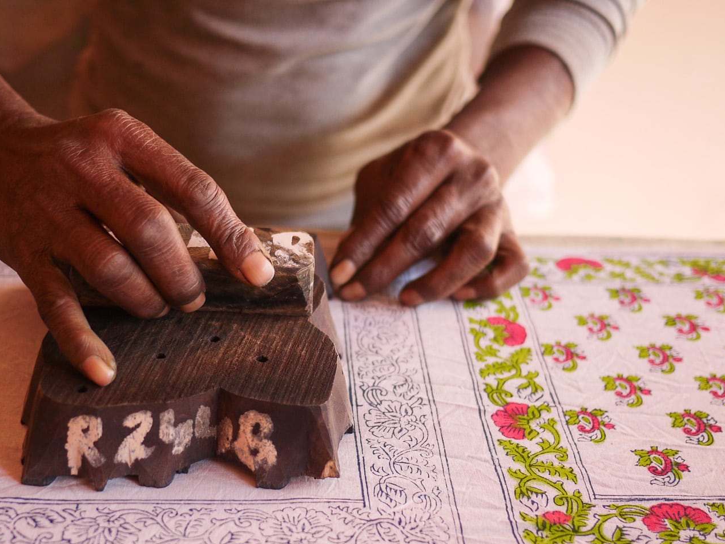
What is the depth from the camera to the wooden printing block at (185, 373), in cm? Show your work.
Edge pixels: (25, 394), (348, 396)
Real size parallel to the image plane ≈ 14.0 cm
Size in pixels = √((348 - 25)² + (396 - 394)²) = 323 px
Focal length ≈ 1440 px
Depth = focal length · real size / size in pixels = 1440 · 14.0 / 323 = 62.4 cm
